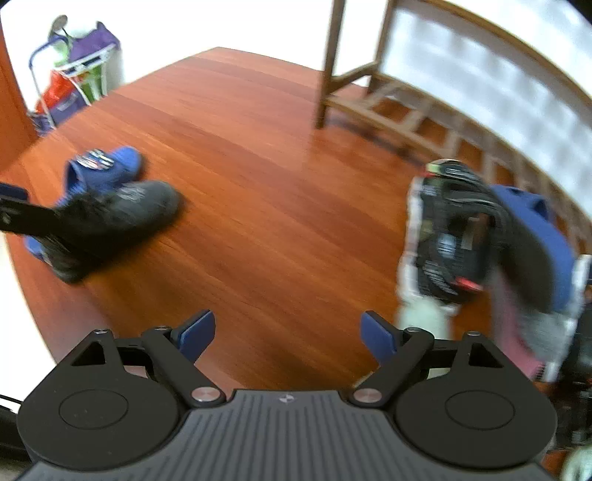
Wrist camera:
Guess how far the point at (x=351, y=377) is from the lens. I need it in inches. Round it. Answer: 9 in
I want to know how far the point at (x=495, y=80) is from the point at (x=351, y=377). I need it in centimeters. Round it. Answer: 54 cm
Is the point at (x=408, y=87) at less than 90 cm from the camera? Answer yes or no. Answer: yes
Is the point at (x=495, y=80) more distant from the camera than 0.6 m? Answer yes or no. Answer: no
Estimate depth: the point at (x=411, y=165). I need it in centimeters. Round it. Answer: 38 cm
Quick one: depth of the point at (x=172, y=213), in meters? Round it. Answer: 0.28 m
